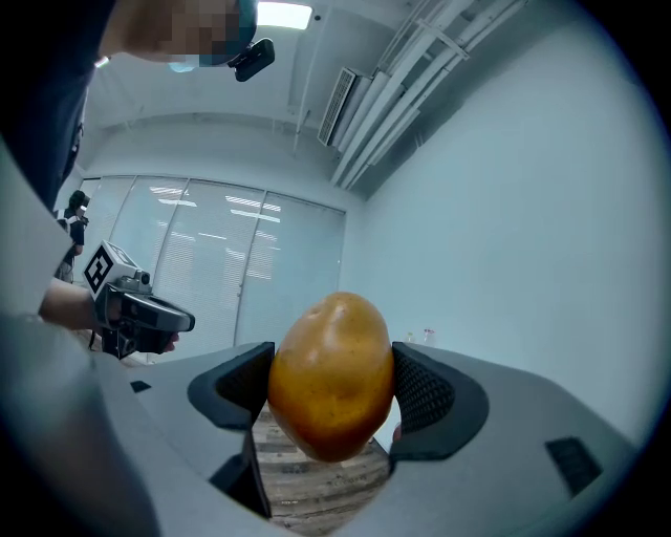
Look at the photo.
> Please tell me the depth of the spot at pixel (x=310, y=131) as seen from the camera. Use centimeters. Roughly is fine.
Estimated at 222 centimeters.
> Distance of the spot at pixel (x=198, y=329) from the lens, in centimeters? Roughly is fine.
Somewhere near 140 centimeters.
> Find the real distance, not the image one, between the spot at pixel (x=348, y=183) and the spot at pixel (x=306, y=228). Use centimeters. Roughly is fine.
I'd say 95 centimeters.
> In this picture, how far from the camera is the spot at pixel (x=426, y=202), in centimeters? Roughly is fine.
122 centimeters, roughly.
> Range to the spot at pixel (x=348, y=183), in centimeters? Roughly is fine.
221 centimeters.
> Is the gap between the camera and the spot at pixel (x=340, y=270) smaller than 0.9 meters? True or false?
False.
